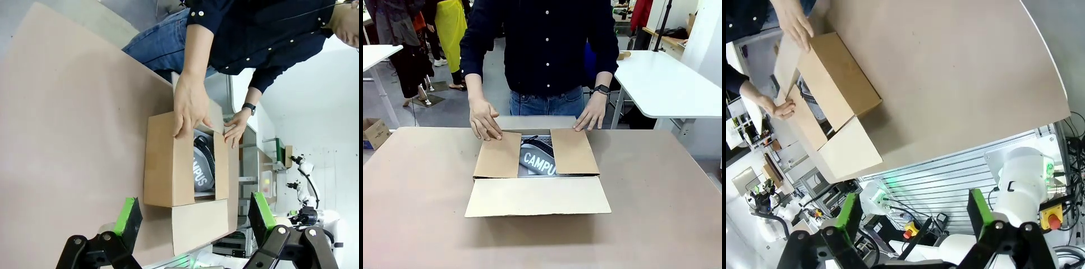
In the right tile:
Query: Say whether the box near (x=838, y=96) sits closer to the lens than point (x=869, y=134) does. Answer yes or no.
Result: yes
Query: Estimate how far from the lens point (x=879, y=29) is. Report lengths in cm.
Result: 42.9 cm
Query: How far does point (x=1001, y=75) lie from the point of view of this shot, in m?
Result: 0.337 m
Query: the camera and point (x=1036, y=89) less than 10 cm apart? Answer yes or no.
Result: no
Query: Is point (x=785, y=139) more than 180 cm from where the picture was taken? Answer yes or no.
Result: yes
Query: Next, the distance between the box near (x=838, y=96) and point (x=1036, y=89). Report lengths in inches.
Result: 16.7 in
